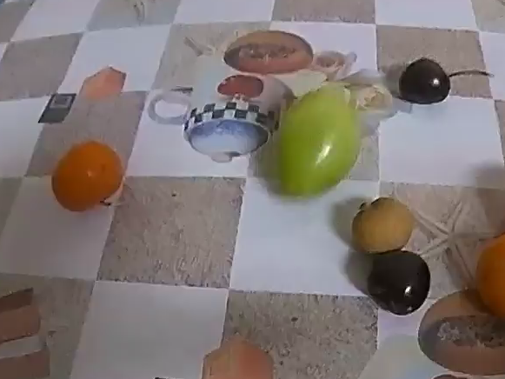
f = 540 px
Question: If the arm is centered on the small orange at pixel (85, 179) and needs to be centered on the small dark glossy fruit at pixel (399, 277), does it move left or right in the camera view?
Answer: right

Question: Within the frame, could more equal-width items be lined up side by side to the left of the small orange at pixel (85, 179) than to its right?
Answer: no

